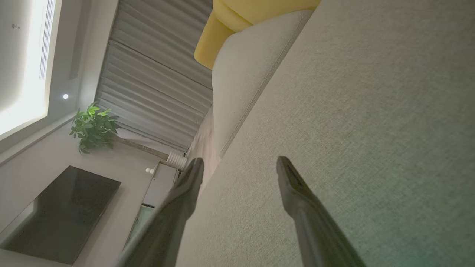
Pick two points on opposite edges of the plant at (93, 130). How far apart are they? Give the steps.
True size: about 81.4 cm
Edges: (85, 153), (101, 109)
Size in pixels = sqrt((101 - 85)^2 + (153 - 109)^2) = 47 px
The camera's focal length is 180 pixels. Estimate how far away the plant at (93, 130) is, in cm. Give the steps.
Depth = focal length * true size / size in pixels = 180 * 81.4 / 47 = 311.7 cm
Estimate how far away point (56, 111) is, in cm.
301.4
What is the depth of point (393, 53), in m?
0.149
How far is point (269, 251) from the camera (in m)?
0.188
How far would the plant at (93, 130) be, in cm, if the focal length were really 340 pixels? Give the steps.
Depth = focal length * true size / size in pixels = 340 * 81.4 / 47 = 588.9 cm
